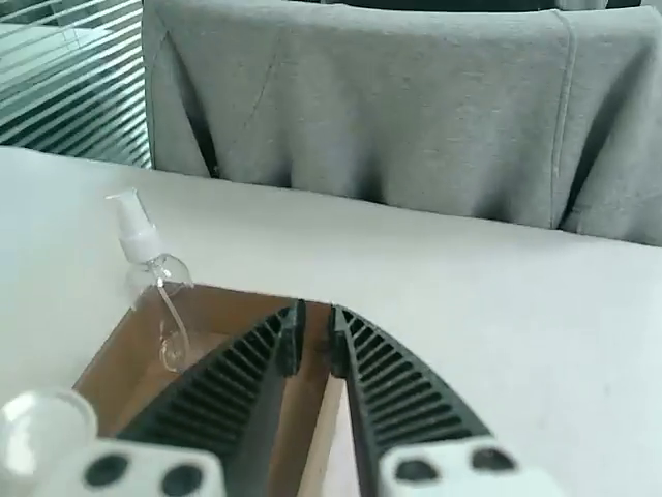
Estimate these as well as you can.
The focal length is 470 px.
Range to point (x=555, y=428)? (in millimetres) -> 313mm
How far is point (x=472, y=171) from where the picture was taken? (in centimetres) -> 45.8cm
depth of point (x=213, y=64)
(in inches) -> 18.2in
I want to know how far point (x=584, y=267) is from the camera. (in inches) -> 16.8in
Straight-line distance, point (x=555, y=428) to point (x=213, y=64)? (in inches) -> 17.0in
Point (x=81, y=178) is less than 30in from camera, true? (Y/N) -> Y
